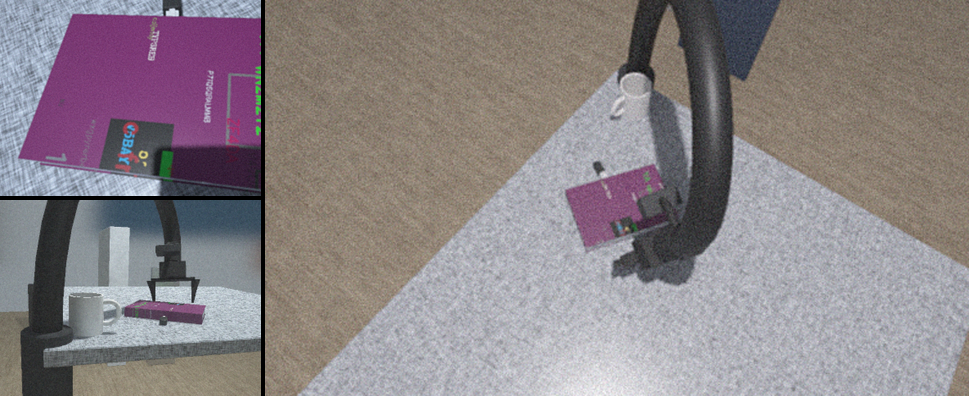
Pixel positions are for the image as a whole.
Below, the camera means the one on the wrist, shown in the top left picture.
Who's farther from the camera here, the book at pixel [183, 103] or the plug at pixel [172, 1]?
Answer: the plug
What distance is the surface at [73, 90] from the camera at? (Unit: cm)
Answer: about 17.3 centimeters
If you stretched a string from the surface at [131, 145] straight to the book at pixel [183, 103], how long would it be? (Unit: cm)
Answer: about 4.6 centimeters
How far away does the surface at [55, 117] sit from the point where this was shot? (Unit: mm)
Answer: about 166 millimeters
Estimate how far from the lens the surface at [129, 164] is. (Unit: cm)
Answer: about 13.6 centimeters
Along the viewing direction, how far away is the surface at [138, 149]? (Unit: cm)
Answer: about 13.9 centimeters
